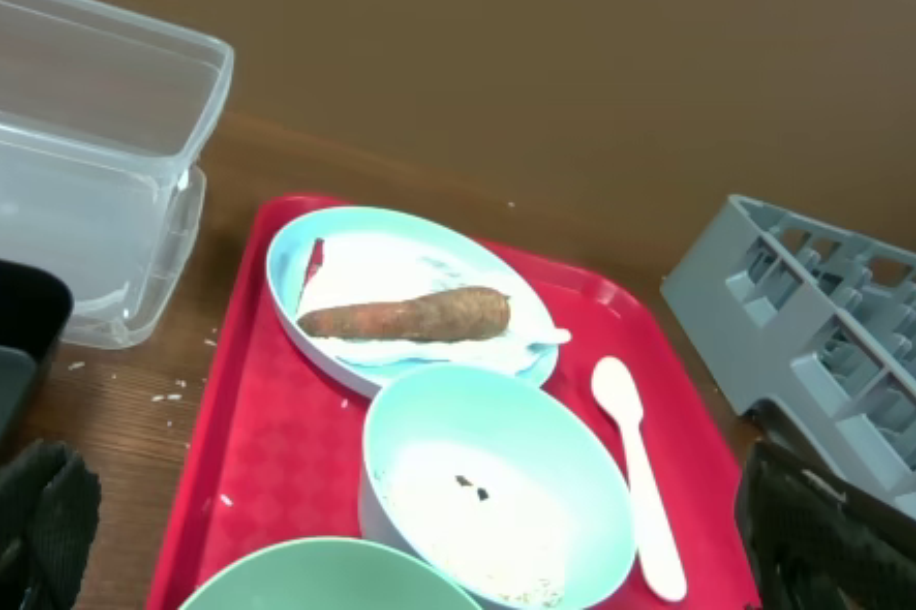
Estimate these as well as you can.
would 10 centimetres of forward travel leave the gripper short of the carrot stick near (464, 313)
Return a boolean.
True
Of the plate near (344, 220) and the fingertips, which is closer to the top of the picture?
The plate near (344, 220) is nearer the top of the picture than the fingertips.
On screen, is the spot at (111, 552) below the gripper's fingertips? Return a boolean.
True.
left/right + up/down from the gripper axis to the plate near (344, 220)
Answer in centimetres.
To line the gripper up with the plate near (344, 220) in its own frame, it should move 5.0 centimetres left and 11.8 centimetres down.
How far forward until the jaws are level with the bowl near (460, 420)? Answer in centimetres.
The bowl near (460, 420): 18.3 centimetres.
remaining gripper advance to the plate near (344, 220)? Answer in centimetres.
Roughly 34.9 centimetres.
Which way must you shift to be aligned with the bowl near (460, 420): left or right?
Looks like right.
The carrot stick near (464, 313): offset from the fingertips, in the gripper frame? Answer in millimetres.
The gripper should go 27 millimetres right, 136 millimetres down and 259 millimetres forward.
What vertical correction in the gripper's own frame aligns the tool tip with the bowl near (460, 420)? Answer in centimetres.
For the arm to point straight at the bowl near (460, 420), its up/down shift in the tool frame is 15.0 centimetres down.
